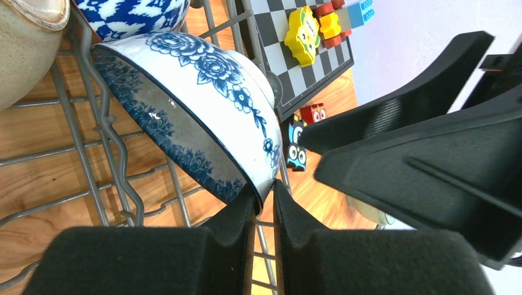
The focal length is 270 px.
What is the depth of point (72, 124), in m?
0.161
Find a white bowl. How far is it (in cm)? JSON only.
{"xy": [185, 90], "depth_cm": 9.5}
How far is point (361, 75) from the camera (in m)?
0.628
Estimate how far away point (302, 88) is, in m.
0.363
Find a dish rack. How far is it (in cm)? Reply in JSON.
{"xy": [104, 132], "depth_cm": 17.3}
